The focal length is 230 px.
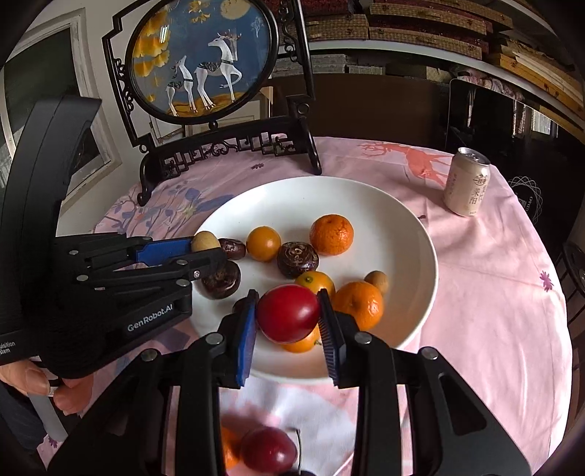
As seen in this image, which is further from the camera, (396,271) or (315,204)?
(315,204)

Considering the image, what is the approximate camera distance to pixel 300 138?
0.41m

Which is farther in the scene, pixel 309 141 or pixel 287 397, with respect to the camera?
pixel 309 141

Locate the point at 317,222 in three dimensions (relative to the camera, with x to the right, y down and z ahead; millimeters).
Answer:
(28, -18, 231)

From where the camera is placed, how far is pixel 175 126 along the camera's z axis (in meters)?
1.22

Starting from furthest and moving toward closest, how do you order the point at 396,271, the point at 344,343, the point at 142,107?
1. the point at 142,107
2. the point at 396,271
3. the point at 344,343

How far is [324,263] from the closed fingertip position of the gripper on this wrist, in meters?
0.11

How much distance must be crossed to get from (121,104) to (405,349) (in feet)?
2.03

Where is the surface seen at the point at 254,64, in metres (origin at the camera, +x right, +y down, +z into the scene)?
(-0.064, -0.315, 0.313)

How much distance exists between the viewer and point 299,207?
0.29 meters

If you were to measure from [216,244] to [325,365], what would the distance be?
0.12 m

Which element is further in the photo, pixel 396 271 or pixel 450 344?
pixel 396 271

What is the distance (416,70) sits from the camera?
693 mm

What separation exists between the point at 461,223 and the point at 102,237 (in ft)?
1.30

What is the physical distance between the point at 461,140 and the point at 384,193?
2.607 feet

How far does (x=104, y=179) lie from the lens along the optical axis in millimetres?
897

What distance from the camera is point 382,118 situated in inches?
33.20

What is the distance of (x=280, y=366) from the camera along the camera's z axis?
0.481 feet

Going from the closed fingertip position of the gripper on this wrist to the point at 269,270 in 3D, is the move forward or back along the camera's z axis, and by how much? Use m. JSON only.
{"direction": "forward", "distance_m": 0.103}

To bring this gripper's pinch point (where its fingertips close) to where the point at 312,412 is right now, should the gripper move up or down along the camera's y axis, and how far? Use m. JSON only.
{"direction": "down", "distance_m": 0.095}

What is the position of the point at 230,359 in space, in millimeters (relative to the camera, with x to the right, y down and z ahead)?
(-21, 43, 71)

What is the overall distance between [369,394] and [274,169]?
0.40 m

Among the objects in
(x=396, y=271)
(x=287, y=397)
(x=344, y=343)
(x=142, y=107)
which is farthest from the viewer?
(x=142, y=107)

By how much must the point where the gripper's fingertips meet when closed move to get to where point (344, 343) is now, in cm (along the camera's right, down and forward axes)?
(1.9, 0.2, -5.5)

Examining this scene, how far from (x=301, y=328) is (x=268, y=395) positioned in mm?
96

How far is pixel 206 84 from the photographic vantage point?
0.33 m

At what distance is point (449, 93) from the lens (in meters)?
0.61
